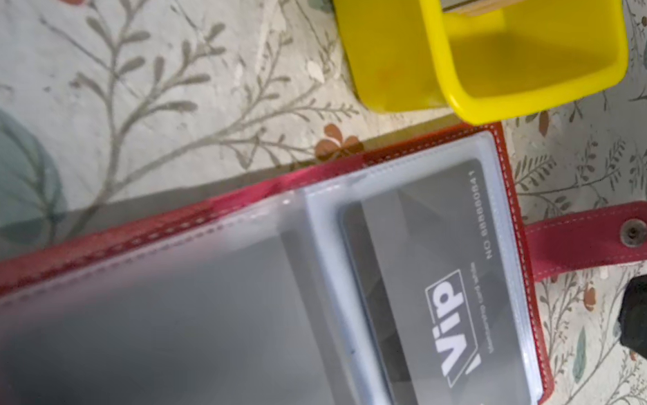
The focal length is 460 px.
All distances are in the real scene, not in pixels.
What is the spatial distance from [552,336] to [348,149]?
0.117m

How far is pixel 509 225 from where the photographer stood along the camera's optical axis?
5.93 inches

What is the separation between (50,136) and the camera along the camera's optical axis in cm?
9.9

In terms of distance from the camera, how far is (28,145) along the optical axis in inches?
3.82

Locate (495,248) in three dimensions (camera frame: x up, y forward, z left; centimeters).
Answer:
(-1.4, 14.5, -5.7)

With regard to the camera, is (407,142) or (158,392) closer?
(158,392)

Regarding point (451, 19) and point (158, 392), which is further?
point (451, 19)

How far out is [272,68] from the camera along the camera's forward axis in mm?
122

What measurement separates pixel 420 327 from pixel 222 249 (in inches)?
2.27

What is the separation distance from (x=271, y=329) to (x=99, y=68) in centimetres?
5.7

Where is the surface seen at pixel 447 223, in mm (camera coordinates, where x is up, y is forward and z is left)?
(-6, 134, -37)

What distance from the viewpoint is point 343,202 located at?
0.380 ft

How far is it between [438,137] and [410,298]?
0.047 metres

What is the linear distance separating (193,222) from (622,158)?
217 mm

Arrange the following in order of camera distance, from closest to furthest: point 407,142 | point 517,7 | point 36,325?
point 36,325, point 407,142, point 517,7

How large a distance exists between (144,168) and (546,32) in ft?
0.439

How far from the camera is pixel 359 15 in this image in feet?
0.391

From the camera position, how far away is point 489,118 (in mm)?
102

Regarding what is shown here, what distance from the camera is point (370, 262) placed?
0.390 ft

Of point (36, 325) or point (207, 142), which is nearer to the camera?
point (36, 325)

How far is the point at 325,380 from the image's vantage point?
11.0 centimetres

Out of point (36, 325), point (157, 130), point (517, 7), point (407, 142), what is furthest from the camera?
point (517, 7)

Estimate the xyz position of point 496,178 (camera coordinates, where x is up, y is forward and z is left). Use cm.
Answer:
(0.8, 14.8, -5.8)
